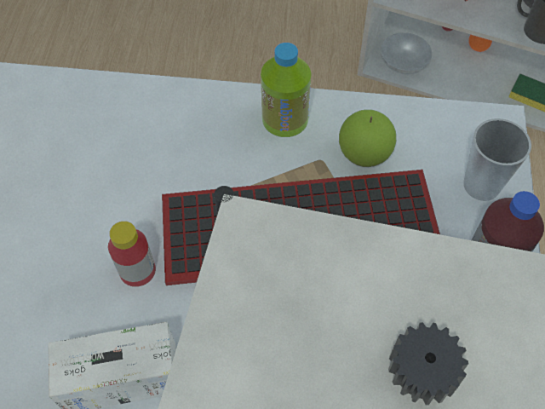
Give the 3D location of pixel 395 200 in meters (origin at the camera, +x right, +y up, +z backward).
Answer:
(0.165, 0.005, -0.922)

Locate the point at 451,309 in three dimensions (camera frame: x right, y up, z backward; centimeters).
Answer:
(13.5, -7.9, -51.9)

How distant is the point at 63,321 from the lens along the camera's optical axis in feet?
2.808

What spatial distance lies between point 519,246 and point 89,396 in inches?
19.88

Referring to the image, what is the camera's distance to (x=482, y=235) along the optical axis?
814 mm

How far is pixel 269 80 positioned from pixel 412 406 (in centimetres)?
54.0

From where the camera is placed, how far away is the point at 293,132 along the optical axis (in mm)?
991

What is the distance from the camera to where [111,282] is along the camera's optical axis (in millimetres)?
882

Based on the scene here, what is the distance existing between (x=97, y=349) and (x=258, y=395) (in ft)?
1.077

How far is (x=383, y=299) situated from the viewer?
52.4 centimetres

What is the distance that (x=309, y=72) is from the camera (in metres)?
0.929

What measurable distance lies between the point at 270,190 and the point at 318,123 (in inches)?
5.66

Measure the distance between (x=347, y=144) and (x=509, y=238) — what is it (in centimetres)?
25.5

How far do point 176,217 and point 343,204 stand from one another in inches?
8.67

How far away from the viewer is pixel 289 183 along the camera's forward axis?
0.940 m

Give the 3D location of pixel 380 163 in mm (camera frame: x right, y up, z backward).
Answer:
(147, 56, -942)

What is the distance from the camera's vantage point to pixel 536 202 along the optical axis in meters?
0.763

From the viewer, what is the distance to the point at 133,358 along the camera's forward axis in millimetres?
756
